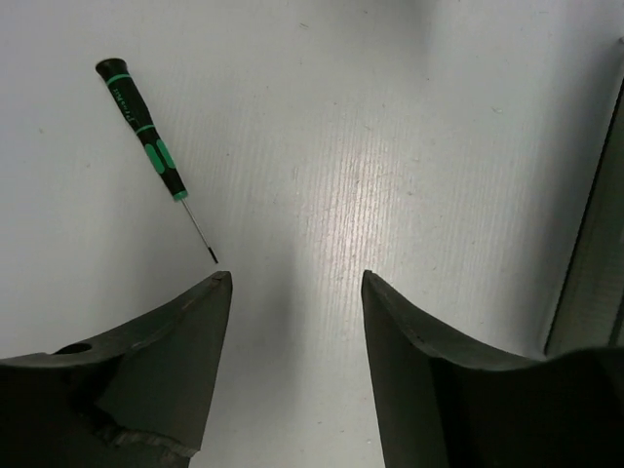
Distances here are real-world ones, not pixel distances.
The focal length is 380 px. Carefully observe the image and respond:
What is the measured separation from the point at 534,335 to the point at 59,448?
0.306 metres

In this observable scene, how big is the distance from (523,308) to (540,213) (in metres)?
0.072

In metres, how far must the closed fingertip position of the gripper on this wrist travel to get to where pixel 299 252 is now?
0.118

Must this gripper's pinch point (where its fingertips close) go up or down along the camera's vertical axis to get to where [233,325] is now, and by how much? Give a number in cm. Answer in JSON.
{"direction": "down", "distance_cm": 4.3}

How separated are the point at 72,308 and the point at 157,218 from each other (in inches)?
3.29

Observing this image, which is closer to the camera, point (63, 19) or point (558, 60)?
point (63, 19)

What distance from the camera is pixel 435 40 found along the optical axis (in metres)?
0.272

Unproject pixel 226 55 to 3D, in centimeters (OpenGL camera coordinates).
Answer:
(-5.9, 12.7, -26.2)

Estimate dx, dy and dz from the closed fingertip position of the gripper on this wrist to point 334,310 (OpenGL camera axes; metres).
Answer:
(0.022, -0.033, -0.121)

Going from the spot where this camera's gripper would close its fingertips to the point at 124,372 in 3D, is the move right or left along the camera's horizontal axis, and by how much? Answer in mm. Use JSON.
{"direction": "left", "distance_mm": 26}

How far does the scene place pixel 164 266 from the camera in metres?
0.261

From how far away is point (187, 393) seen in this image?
98 millimetres

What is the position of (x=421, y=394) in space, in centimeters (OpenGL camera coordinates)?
(2.0, -2.9, -7.1)

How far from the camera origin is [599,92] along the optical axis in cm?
28.1

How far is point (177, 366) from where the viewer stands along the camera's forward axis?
92mm

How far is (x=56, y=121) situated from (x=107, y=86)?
4.5 centimetres

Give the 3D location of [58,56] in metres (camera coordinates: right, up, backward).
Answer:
(-0.171, 0.123, -0.253)

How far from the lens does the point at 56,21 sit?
0.253 meters

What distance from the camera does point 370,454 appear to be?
0.274 metres

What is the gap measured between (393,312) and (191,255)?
19.2cm

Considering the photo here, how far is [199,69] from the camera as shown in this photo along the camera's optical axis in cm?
26.0

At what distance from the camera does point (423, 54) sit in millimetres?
272

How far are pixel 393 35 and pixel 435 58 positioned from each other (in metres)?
0.034
